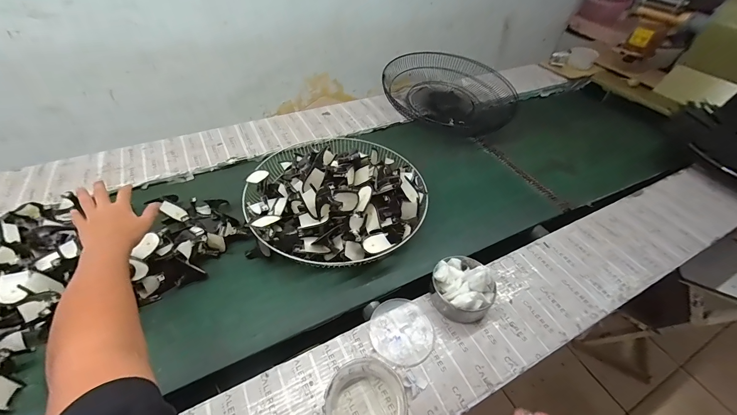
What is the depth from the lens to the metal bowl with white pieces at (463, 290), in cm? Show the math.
Opposite edges: (463, 256), (463, 323)
Actual size across the line of sight ≈ 12.9 cm
Size in the image = 323 - 256 = 67 px
Focal length ≈ 310 px
Depth = focal length × actual size / size in the image = 310 × 12.9 / 67 = 59.7 cm
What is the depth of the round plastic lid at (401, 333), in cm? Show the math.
Opposite edges: (401, 298), (401, 367)
Actual size across the line of sight ≈ 12.6 cm
Size in the image = 367 - 298 = 69 px
Depth = focal length × actual size / size in the image = 310 × 12.6 / 69 = 56.6 cm
